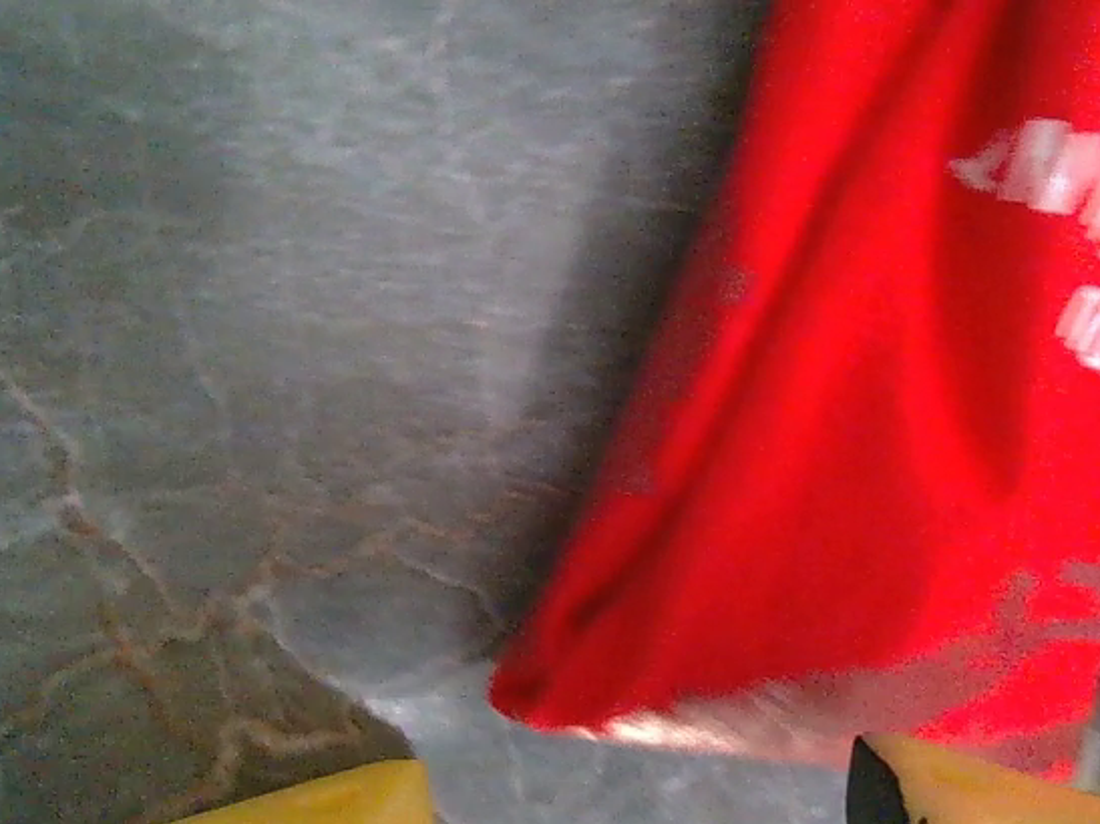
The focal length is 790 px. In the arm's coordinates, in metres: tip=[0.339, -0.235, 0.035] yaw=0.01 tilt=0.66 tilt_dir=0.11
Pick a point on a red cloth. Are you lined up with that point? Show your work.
Red cloth: pixel (881, 427)
Spot straight below the gripper: (564, 710)
Gap right in the image: about 0.029 m
Gap up in the image: about 0.040 m
Image right, in the arm's axes = (cos(yaw), sin(yaw)) = (cos(0.01), sin(0.01)) = (1.000, 0.010)
Image up, in the arm's axes = (-sin(yaw), cos(yaw)) = (-0.010, 1.000)
Move = gap right * image right + gap up * image up = 0.029 * (1.000, 0.010) + 0.040 * (-0.010, 1.000) = (0.029, 0.040) m
Target = tip + move = (0.339, -0.235) + (0.029, 0.040) = (0.368, -0.195) m
Length of the move = sqrt(0.029^2 + 0.040^2) = 0.049 m
Lined up (within 0.02 m)? 0.049 >= 0.02, so no
